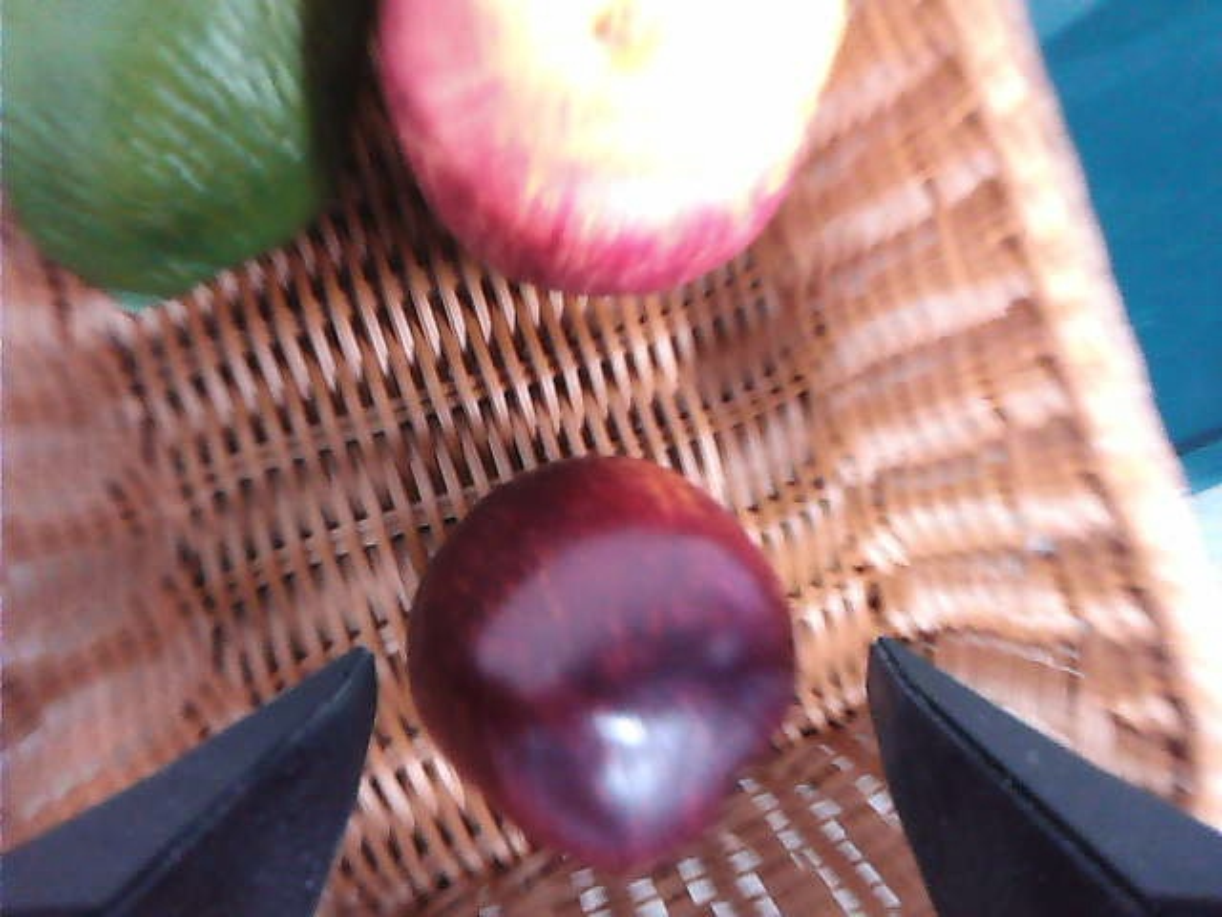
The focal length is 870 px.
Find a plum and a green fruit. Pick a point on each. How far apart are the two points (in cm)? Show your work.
Plum: at (602, 656), depth ≈ 12.0 cm
Green fruit: at (155, 134), depth ≈ 12.7 cm
Gap in the image plane ≈ 9.9 cm
Depth gap = 12.7 - 12.0 = 0.7 cm
Total distance = √(gap in the image plane² + depth gap²) = √(9.9² + 0.7²) = 9.9 cm
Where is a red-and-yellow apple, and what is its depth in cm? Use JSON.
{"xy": [602, 125], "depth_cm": 12.0}
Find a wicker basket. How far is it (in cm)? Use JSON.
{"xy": [917, 365], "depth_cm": 16.4}
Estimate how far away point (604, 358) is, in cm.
18.9
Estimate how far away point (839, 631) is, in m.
0.192
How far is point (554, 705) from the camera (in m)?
0.119
